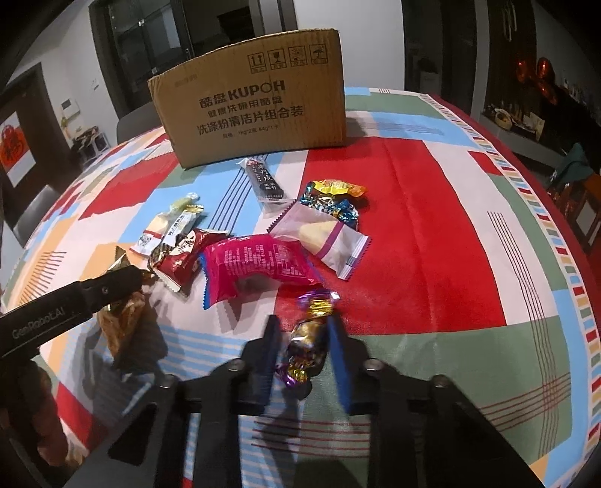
camera depth of the point at (126,222) = 23.6 cm
spatial distance the point at (412,311) to the point at (164,256) = 18.1 cm
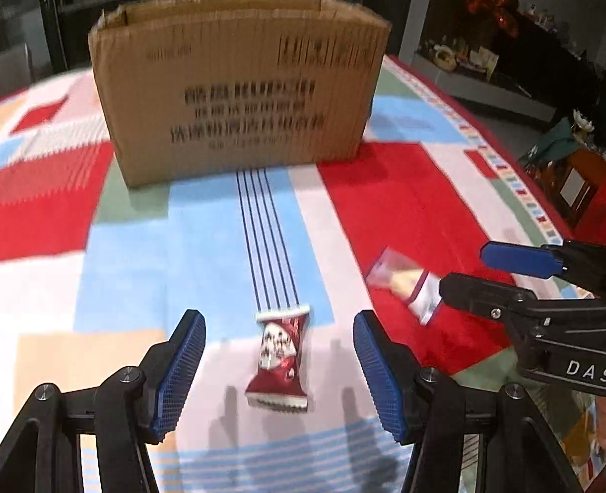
camera depth of the point at (57,293) = 17.7 cm
spatial distance the point at (106,78) to the point at (247,153) = 14.0 cm
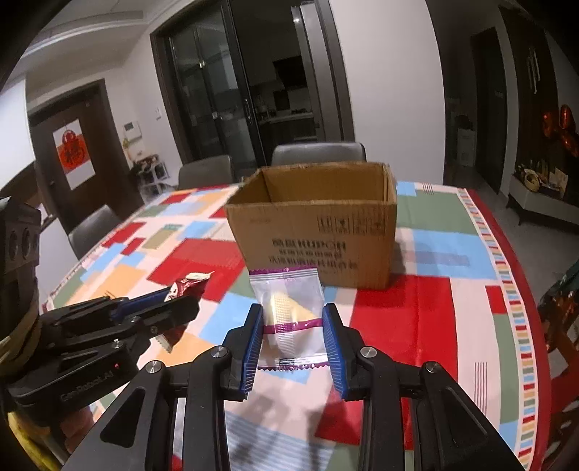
camera depth of the point at (377,106) = 106.8 cm
spatial distance the point at (311,436) to the point at (326,381) = 7.2 cm
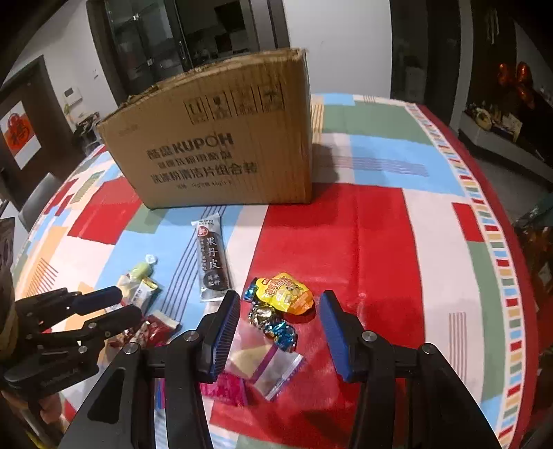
camera depth of the point at (106,214) = 29.7 cm
spatial distance the point at (127,204) to the point at (364,224) = 36.4 cm
